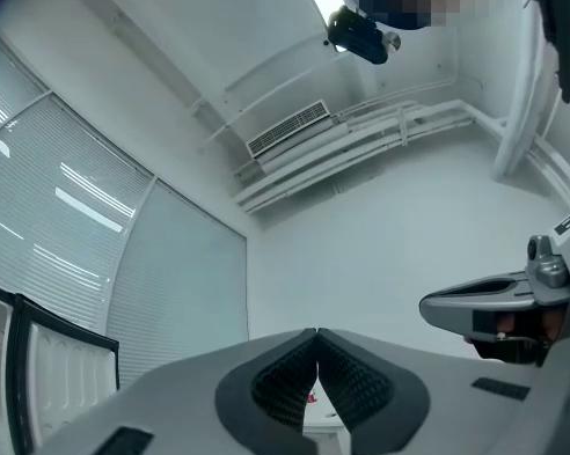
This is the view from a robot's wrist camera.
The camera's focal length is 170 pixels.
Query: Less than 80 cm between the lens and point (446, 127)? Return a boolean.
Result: false
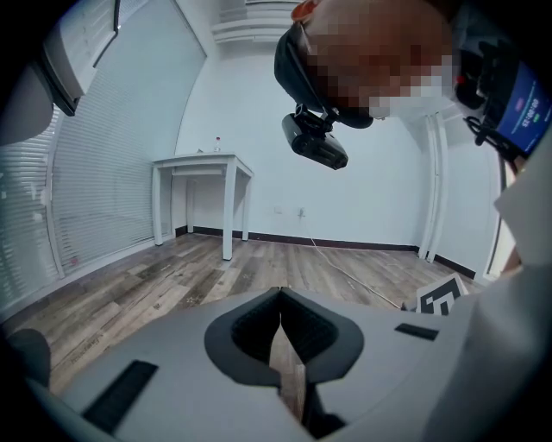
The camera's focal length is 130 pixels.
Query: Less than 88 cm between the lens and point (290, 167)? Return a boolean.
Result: false
